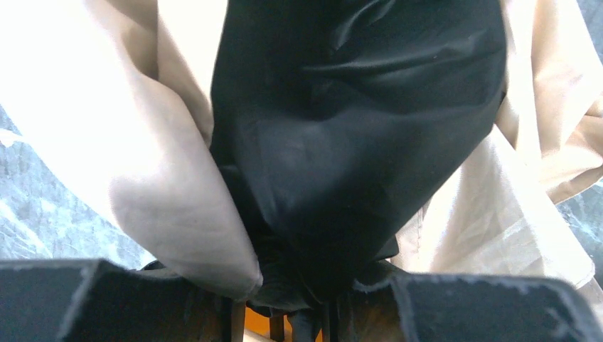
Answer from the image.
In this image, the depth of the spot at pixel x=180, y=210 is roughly 0.063m.
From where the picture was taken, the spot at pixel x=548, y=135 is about 0.114m away.
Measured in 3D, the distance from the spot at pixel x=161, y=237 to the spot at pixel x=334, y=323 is 0.043m.
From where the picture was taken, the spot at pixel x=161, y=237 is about 0.064m away.
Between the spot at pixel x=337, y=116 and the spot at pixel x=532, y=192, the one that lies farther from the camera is the spot at pixel x=532, y=192.
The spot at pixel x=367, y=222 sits 0.067m from the camera.
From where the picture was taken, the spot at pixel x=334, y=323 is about 0.070m away.
